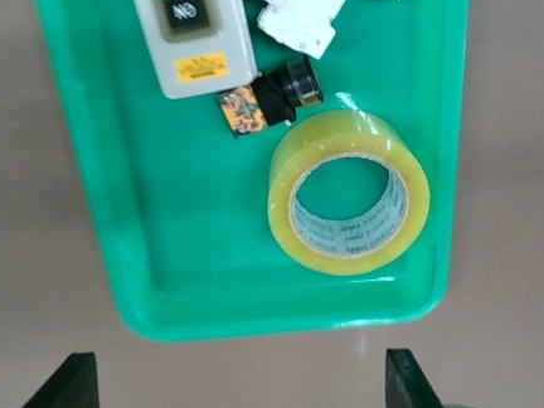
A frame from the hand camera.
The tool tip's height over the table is 21.7 centimeters.
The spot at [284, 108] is 2.9 centimeters above the table.
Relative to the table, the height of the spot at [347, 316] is 2.6 centimeters.
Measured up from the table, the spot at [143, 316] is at 2.8 centimeters.
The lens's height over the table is 34.1 centimeters.
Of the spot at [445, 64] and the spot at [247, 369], the spot at [445, 64] is higher.
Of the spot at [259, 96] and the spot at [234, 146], the spot at [234, 146] is lower.
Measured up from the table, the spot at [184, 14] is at 5.2 centimeters.
